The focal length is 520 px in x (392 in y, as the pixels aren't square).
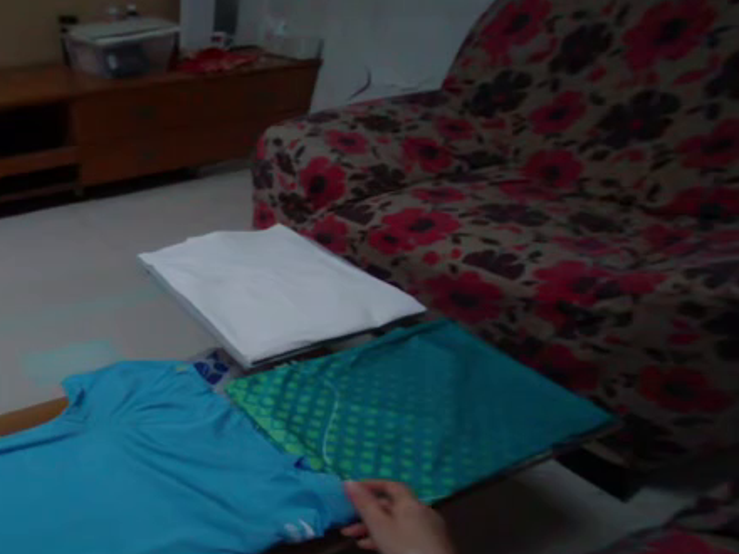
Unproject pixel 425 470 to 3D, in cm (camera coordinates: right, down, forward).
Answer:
(5.8, 25.5, 54.9)

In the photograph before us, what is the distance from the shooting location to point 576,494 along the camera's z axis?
1.112m

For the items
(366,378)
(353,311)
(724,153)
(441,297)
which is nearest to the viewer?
(366,378)

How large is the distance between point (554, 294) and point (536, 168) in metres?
0.633

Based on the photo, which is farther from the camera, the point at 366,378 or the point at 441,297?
the point at 441,297

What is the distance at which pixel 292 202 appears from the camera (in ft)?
4.303

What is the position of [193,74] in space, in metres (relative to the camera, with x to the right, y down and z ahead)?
(-0.586, -0.904, 1.859)

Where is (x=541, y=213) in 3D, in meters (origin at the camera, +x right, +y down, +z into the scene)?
(0.293, -0.145, 1.243)

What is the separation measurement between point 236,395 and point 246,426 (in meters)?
0.062

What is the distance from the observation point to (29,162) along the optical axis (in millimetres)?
1716

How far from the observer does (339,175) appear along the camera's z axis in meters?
1.218

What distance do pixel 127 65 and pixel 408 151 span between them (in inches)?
41.95

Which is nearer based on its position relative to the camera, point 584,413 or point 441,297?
point 584,413

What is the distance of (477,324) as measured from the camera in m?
1.131

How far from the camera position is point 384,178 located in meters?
1.292

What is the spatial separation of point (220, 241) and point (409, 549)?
660 mm

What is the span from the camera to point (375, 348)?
709 mm

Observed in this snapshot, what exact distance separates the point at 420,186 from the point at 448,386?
77.1 cm

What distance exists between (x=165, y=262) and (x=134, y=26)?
156.3 cm

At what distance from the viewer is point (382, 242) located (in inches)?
45.22

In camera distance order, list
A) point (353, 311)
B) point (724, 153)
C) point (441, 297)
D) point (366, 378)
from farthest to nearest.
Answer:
1. point (724, 153)
2. point (441, 297)
3. point (353, 311)
4. point (366, 378)

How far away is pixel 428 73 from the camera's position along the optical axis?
2.084 m
